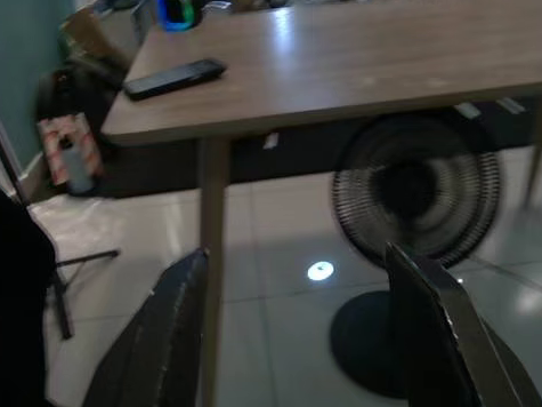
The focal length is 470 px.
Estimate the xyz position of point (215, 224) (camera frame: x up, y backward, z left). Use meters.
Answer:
(-0.034, -0.745, 0.088)

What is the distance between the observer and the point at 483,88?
564 millimetres

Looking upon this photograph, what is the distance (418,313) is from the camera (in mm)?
88

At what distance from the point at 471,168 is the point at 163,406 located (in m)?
0.882

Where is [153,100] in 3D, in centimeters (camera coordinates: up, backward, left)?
(14.0, -64.0, 15.9)

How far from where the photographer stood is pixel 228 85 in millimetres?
655

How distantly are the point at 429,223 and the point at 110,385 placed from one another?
0.865m

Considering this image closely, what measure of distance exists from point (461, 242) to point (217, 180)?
469 millimetres

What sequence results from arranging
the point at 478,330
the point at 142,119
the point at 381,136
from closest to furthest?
the point at 478,330, the point at 142,119, the point at 381,136

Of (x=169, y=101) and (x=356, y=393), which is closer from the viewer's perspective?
(x=169, y=101)

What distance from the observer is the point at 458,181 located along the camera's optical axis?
2.828 ft

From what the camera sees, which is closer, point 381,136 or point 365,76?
point 365,76

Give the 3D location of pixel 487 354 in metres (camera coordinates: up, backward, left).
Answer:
(-0.023, -0.073, -0.033)

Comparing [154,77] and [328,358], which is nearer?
[154,77]

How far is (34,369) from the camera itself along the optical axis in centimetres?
74.6

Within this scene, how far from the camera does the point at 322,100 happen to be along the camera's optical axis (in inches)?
22.56

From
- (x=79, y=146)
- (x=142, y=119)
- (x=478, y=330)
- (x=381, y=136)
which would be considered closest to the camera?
(x=478, y=330)

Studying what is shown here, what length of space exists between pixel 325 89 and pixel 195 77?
7.56 inches

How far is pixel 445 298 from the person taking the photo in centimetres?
8.3

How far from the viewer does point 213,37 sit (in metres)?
0.896

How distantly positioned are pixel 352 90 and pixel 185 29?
1.772 ft

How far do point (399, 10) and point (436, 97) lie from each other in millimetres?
436

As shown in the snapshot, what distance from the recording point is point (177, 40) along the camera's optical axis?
0.913 meters
